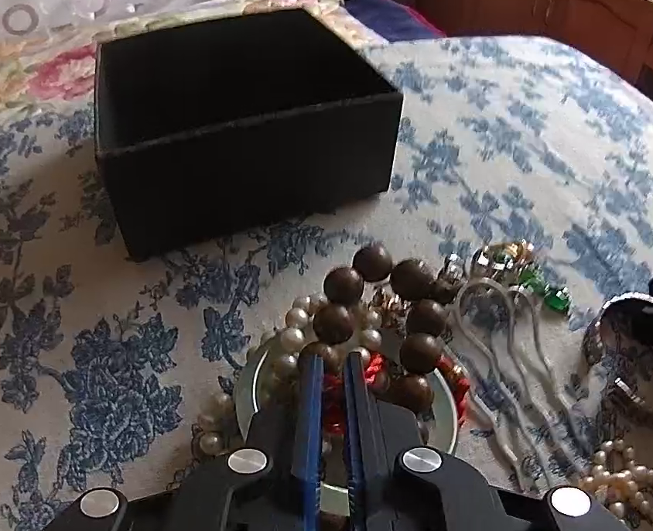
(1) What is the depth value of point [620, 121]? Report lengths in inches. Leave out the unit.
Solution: 12.2
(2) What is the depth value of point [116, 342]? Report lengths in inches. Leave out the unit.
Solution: 6.8
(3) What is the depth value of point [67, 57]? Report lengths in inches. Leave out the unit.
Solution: 39.1
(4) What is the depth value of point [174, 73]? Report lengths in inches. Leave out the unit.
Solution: 10.1
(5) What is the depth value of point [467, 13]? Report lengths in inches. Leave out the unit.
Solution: 60.9
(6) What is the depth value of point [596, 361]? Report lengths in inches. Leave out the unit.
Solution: 6.8
